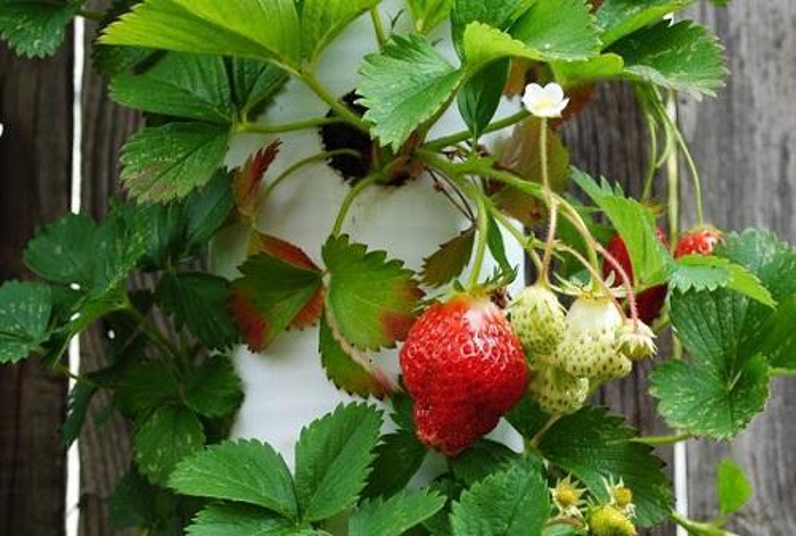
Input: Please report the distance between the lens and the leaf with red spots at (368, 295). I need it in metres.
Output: roughly 0.704m
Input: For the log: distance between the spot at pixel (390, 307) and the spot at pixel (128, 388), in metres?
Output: roughly 0.112m
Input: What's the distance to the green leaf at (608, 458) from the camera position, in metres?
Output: roughly 0.716m
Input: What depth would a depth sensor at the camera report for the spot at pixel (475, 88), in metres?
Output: roughly 0.699m
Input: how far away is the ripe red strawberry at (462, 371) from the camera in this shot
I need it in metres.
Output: roughly 0.662m
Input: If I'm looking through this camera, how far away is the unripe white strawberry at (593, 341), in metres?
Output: roughly 0.653m
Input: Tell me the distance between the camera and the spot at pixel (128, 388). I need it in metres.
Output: roughly 0.768m
